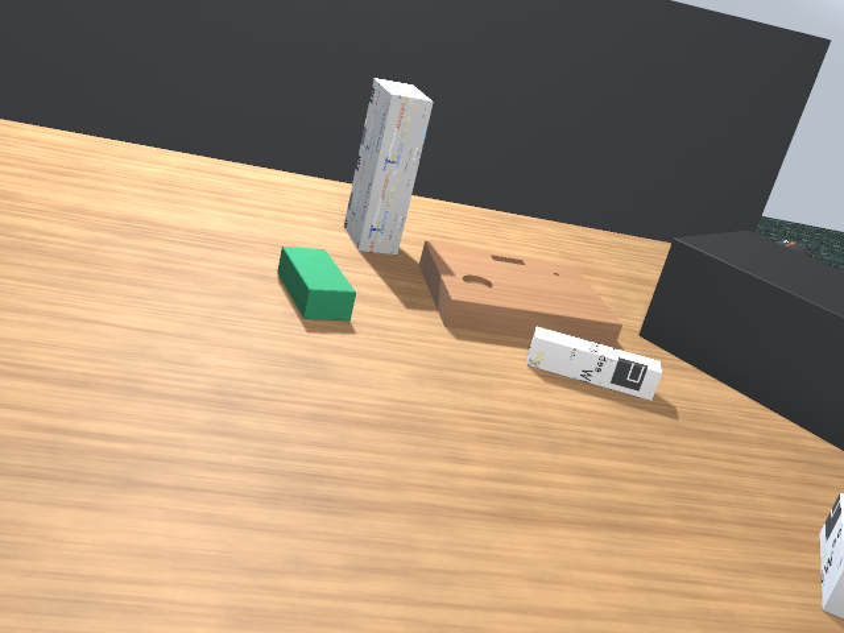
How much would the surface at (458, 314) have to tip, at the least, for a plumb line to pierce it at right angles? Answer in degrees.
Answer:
around 90°
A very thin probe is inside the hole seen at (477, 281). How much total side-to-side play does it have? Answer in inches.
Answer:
around 1.1 inches
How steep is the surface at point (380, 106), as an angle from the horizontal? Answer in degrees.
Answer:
around 90°
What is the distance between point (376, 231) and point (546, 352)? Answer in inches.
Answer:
around 9.4 inches
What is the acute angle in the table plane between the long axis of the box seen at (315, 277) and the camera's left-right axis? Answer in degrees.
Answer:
around 68°
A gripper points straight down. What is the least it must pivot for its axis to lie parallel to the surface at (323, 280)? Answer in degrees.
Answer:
around 90°
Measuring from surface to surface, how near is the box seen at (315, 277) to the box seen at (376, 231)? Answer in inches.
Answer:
around 3.5 inches
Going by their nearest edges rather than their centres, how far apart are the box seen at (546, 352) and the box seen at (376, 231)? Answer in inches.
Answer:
around 8.1 inches
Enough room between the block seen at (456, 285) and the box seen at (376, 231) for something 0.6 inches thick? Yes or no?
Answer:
yes
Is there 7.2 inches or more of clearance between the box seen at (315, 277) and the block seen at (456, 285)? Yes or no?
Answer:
no
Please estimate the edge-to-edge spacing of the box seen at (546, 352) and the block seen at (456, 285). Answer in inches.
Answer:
around 1.3 inches
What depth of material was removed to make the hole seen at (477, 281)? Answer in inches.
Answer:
around 0.2 inches
